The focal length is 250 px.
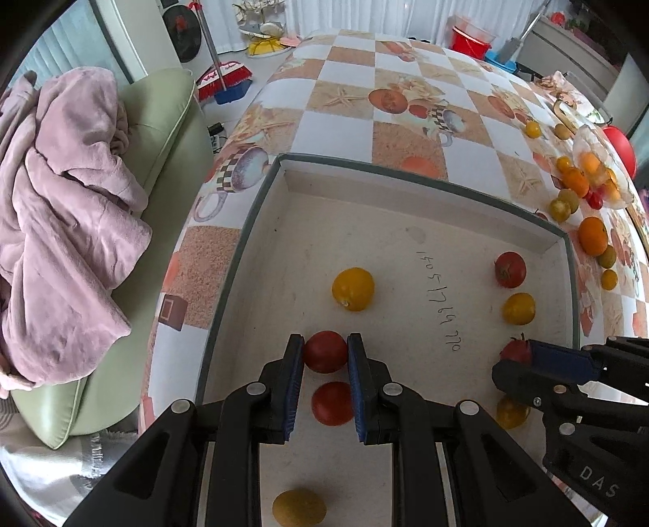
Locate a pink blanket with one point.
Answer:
(61, 211)

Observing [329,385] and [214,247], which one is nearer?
[329,385]

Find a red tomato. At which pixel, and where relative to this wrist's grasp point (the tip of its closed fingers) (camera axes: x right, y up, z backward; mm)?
(325,352), offset (0, 1, 20)

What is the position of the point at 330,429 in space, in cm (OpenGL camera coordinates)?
(0.2, -8.0, -11.4)

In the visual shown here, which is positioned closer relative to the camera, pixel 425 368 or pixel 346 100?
pixel 425 368

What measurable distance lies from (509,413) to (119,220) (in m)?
0.47

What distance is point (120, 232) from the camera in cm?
27.8

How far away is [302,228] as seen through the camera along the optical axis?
5.94 inches

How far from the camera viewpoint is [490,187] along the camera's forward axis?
0.549ft

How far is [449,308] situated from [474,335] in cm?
2.3

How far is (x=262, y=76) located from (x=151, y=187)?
1.31 m

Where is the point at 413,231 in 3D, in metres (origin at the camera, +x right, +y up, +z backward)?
(0.054, 0.028, -0.148)

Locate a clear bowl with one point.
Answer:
(600, 161)

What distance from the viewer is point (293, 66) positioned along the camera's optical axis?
22.4 centimetres

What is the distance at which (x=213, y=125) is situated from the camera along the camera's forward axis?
3.195 ft

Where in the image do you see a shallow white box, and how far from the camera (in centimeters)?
(404, 177), 12.9 centimeters

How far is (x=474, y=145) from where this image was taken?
0.18 metres

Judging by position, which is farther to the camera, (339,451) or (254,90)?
(254,90)

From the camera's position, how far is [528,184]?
17.0 centimetres

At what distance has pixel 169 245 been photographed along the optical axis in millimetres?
528

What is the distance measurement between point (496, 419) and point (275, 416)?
0.13m
